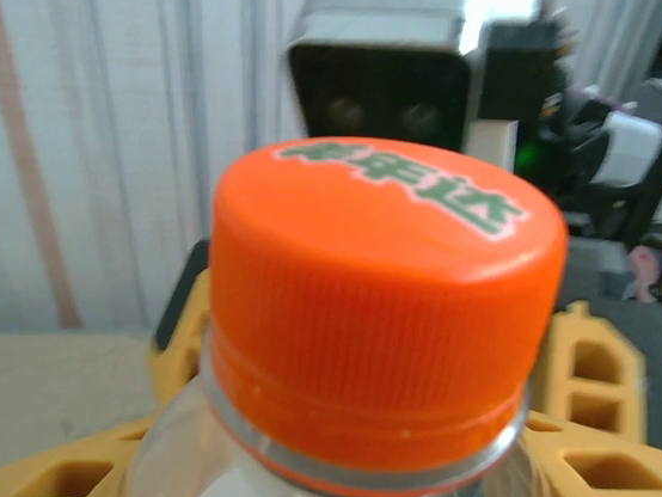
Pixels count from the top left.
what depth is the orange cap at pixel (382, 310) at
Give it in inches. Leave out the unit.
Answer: 1.8
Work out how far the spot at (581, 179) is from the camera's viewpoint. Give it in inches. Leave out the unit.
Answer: 9.6
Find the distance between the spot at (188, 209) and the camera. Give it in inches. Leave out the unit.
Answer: 26.2
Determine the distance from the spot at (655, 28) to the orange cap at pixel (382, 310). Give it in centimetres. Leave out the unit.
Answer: 70.8
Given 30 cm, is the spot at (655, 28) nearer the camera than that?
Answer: No.
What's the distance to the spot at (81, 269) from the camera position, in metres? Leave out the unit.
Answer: 0.698
